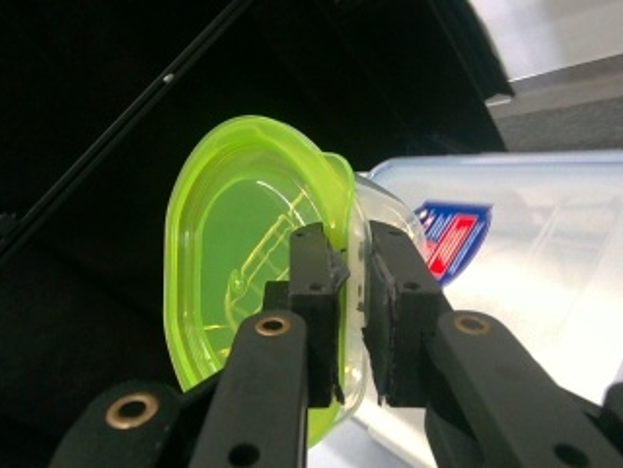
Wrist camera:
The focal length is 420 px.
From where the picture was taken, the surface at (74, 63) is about 3.4 ft away.
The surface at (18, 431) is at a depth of 3.4 ft.
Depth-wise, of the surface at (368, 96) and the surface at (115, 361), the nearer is the surface at (115, 361).
